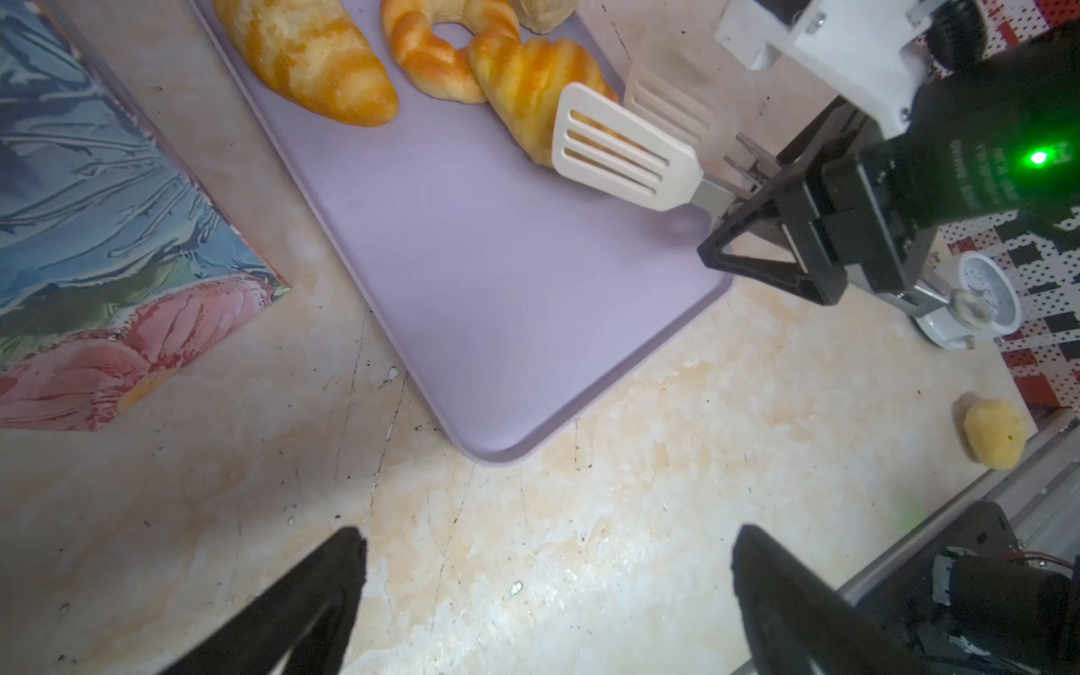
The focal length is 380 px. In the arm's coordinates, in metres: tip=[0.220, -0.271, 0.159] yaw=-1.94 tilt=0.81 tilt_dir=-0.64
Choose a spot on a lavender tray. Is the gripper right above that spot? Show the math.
Lavender tray: pixel (526, 282)
Spot straight below the gripper: (476, 500)
Error right in the image ≈ 0.028 m
Error up in the image ≈ 0.135 m
Image right, in the arm's axes = (cos(yaw), sin(yaw)) = (cos(-1.94), sin(-1.94)) = (-0.361, -0.933)
Image up, in the arm's axes = (-sin(yaw), cos(yaw)) = (0.933, -0.361)
Move = error right × image right + error up × image up = 0.028 × (-0.361, -0.933) + 0.135 × (0.933, -0.361) = (0.116, -0.075) m
New position = tip + move = (0.220, -0.271) + (0.116, -0.075) = (0.336, -0.346) m
Length of the move = √(0.116² + (-0.075)²) = 0.138 m
Lined up (within 0.02 m)? 0.138 ≥ 0.02, so no
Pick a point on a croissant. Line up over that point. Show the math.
Croissant: pixel (523, 73)
Spot straight below the gripper: (476, 500)
Error right in the image ≈ 0.011 m
Error up in the image ≈ 0.252 m
Image right, in the arm's axes = (cos(yaw), sin(yaw)) = (cos(-1.94), sin(-1.94)) = (-0.361, -0.933)
Image up, in the arm's axes = (-sin(yaw), cos(yaw)) = (0.933, -0.361)
Move = error right × image right + error up × image up = 0.011 × (-0.361, -0.933) + 0.252 × (0.933, -0.361) = (0.231, -0.101) m
New position = tip + move = (0.220, -0.271) + (0.231, -0.101) = (0.451, -0.372) m
Length of the move = √(0.231² + (-0.101)²) = 0.252 m
Already lined up (within 0.02 m)? 0.252 ≥ 0.02, so no
